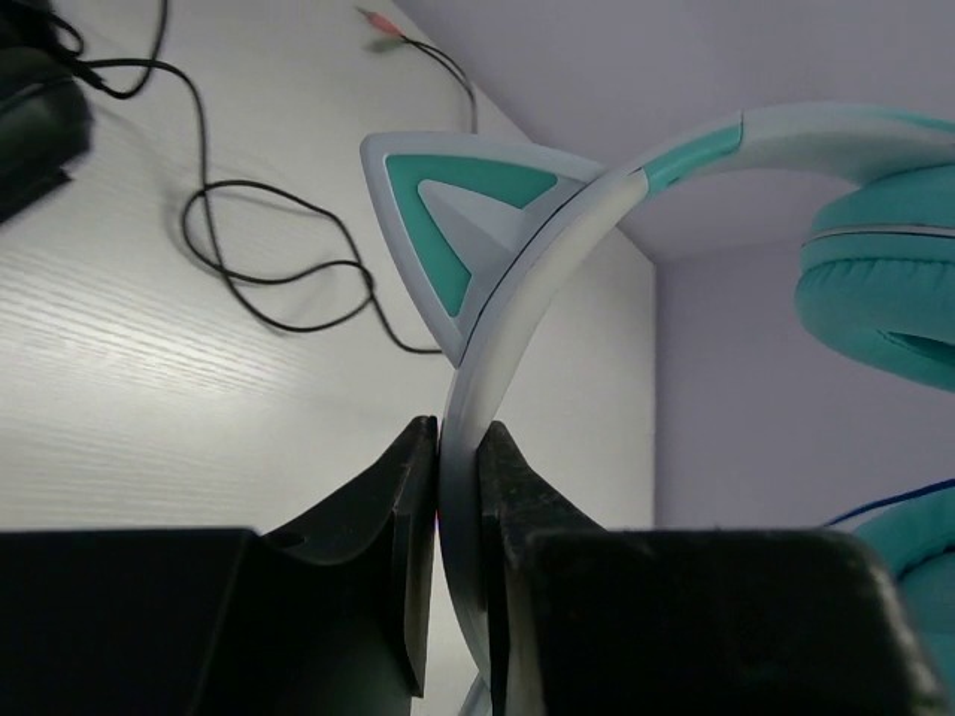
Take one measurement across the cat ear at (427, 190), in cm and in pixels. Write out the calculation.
Real span ≈ 4.1 cm
Edges: (363, 142), (516, 257)
Span in the image = √((516 − 363)² + (257 − 142)²) = 191 px
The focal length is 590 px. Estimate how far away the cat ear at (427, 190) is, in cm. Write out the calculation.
Depth = focal length × real span ÷ span in the image = 590 × 4.1 ÷ 191 = 12.7 cm
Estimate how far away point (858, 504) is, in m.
0.714
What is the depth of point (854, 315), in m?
0.133
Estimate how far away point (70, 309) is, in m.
0.285
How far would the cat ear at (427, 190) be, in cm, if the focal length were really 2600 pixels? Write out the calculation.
Depth = focal length × real span ÷ span in the image = 2600 × 4.1 ÷ 191 = 55.8 cm
